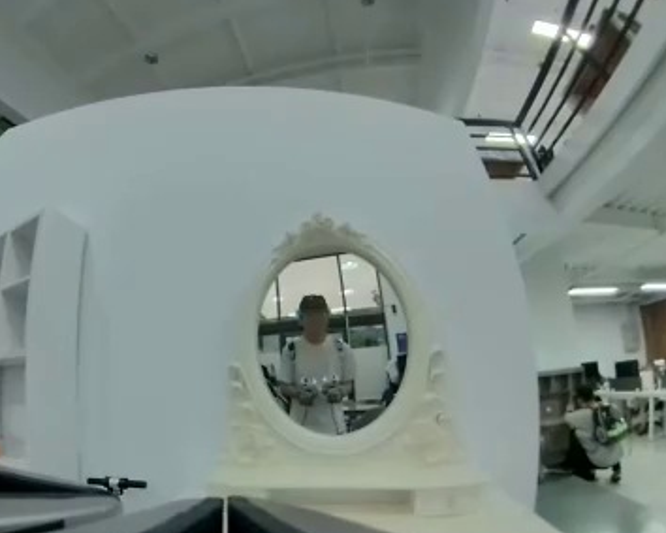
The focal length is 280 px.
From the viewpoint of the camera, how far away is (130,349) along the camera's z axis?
2.675 ft

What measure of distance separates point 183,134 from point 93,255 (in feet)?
2.244

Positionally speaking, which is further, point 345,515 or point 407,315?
point 407,315

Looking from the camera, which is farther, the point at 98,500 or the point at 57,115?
the point at 57,115

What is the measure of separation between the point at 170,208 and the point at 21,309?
82.4cm

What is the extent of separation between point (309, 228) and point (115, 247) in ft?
2.647

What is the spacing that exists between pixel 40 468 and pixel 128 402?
436 millimetres

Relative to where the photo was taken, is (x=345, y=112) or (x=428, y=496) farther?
(x=345, y=112)

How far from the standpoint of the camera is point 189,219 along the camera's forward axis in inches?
39.52

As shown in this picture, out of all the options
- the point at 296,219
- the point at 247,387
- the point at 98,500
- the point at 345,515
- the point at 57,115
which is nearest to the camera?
the point at 98,500

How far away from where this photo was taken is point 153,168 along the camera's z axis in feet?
3.671

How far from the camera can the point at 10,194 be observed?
3.769 feet

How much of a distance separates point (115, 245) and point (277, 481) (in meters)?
1.100

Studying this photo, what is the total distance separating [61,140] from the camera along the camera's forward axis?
4.238 feet

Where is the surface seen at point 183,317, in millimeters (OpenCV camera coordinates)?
(-496, 154, 860)

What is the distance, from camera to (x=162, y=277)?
91.9cm

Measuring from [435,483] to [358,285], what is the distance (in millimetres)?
583

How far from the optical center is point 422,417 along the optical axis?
73.9 centimetres

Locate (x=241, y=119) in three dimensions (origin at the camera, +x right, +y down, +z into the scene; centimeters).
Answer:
(-34.4, -64.7, 119.3)

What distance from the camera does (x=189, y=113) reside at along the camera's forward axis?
124.3cm

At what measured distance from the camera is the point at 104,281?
3.030 ft

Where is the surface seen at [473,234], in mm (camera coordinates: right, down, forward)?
(459, -117, 991)

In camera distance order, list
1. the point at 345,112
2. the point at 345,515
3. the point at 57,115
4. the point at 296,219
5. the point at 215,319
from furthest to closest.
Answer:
the point at 57,115
the point at 345,112
the point at 296,219
the point at 215,319
the point at 345,515
